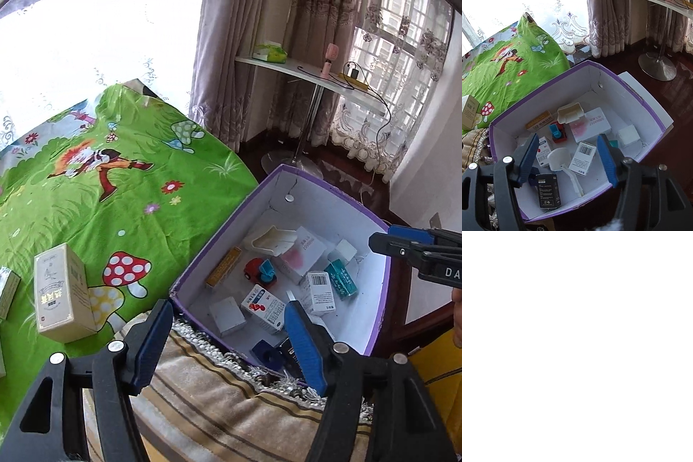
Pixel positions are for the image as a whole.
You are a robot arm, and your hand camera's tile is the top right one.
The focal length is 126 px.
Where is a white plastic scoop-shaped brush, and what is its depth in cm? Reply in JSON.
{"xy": [559, 159], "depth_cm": 25.8}
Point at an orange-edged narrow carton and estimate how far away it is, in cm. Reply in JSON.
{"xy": [538, 124], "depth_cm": 33.8}
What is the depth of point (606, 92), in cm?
32.5
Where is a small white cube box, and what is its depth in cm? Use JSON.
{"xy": [628, 135], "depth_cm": 25.6}
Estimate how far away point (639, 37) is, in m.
1.113
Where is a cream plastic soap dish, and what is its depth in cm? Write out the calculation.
Location: (569, 113)
Endpoints: (557, 117), (582, 108)
Apparent span = sqrt((582 - 557)^2 + (117 - 108)^2) = 27 px
True span ≈ 6.5 cm
Depth = focal length * true span / apparent span = 126 * 6.5 / 27 = 30.3 cm
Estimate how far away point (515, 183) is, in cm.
6.0
